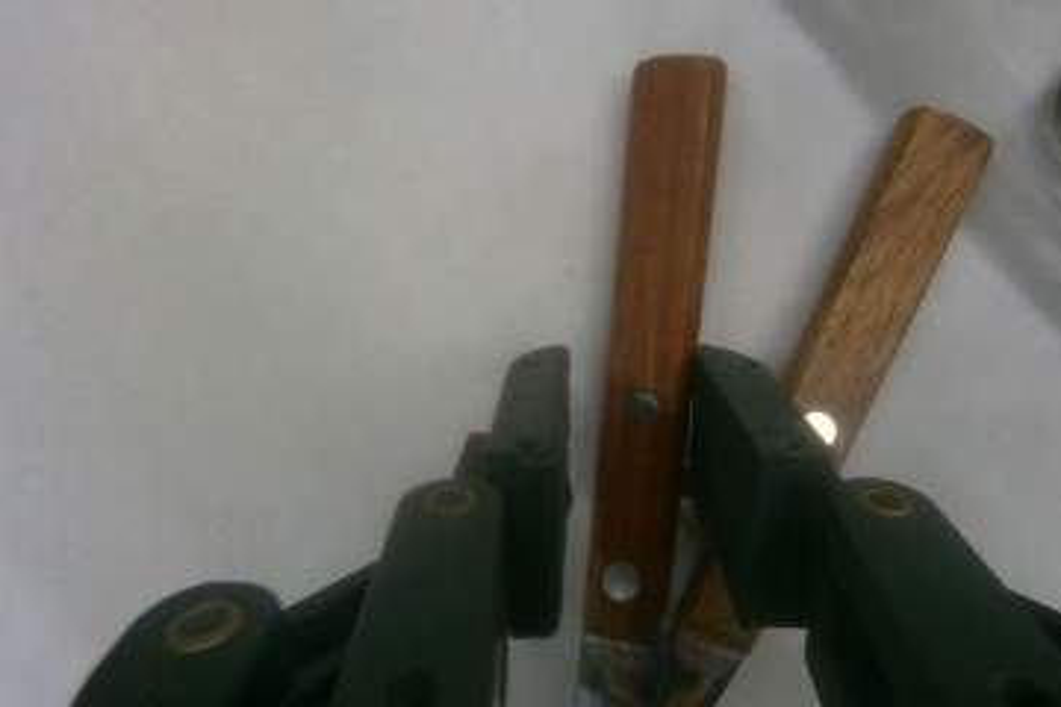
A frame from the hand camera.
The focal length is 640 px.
If the camera were centred on the darker wooden handle at 682,81 and should pan to centre the lighter wooden handle at 932,166, which pan direction would be an error, left or right? Answer: Left.
Does moving the darker wooden handle at 682,81 a short way to the left in the image take it farther from the lighter wooden handle at 932,166? Answer: Yes.
